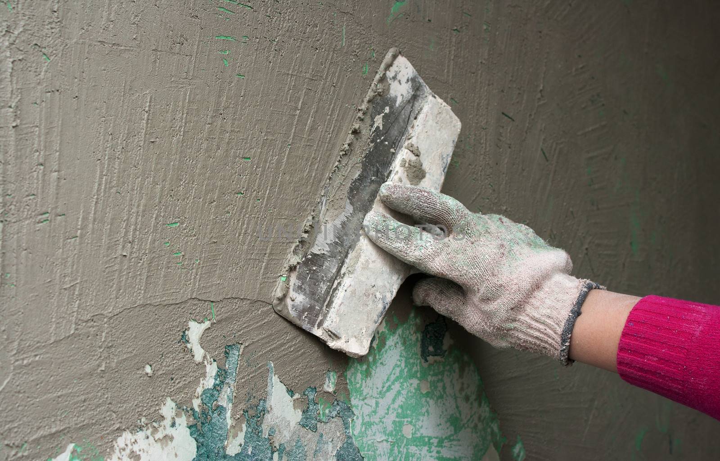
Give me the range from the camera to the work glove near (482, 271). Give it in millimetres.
around 538 millimetres
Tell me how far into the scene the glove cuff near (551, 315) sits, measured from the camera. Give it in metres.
around 0.540 metres
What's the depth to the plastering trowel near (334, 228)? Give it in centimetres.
around 54.2 centimetres
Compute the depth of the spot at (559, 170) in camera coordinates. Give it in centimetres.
around 74.9 centimetres
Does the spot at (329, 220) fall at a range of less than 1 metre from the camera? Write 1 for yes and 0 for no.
1
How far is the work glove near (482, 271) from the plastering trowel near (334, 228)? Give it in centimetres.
around 11.8 centimetres
